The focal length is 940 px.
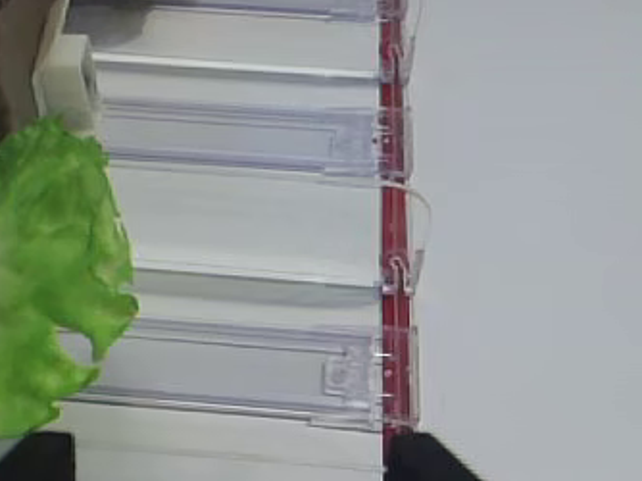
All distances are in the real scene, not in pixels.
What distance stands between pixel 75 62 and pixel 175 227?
0.07 metres

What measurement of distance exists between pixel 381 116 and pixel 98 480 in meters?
0.20

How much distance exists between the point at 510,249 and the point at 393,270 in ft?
0.16

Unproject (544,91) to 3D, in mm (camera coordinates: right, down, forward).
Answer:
(100, -66, 437)

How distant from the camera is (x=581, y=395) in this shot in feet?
1.10

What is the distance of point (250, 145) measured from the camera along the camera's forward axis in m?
0.40

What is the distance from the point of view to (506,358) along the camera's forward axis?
13.55 inches

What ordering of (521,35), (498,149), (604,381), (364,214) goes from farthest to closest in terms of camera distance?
(521,35) → (498,149) → (364,214) → (604,381)

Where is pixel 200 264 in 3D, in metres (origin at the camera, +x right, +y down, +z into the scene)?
(-0.046, 0.009, 0.359)

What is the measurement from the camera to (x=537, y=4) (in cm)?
47.7

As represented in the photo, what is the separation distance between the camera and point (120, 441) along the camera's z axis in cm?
30.9

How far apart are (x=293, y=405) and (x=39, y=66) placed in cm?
15.6

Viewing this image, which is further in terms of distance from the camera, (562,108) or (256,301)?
(562,108)

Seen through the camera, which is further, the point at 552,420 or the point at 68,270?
the point at 552,420

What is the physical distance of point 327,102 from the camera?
422 mm

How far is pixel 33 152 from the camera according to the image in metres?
0.28

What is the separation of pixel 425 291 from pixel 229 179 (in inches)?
3.68

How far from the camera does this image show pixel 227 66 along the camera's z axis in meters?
0.43

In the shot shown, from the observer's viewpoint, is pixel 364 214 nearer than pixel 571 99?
Yes

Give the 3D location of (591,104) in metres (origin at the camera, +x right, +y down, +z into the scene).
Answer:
(0.119, -0.060, 0.434)

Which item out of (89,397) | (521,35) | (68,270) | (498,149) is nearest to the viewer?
(68,270)

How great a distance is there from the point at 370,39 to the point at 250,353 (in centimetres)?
18.4

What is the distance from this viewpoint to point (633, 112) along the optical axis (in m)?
0.43
